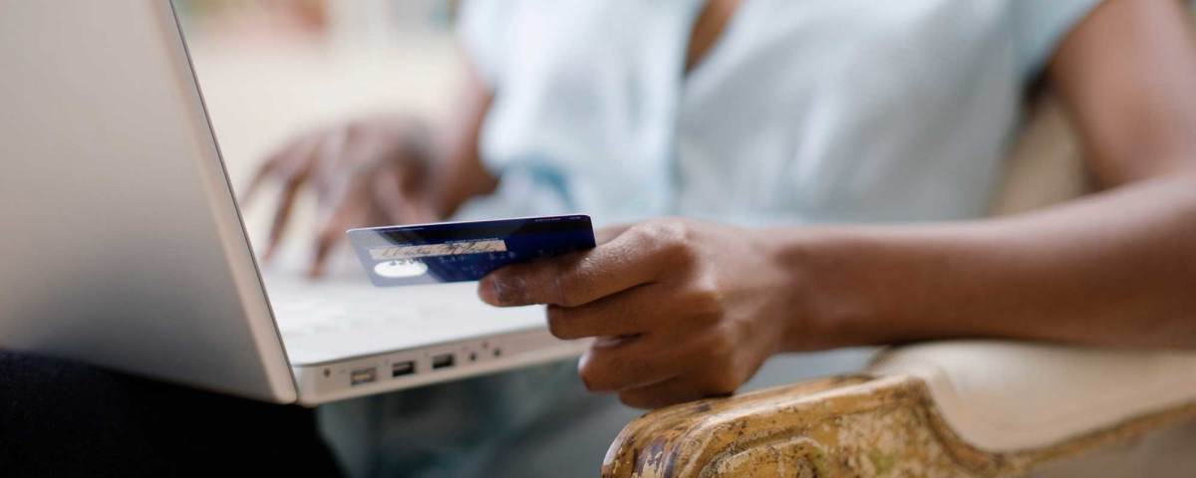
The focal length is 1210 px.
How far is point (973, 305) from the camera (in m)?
0.530
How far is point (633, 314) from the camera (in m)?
0.459
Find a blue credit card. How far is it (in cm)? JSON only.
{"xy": [464, 247], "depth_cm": 41.8}
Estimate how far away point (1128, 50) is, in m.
0.610
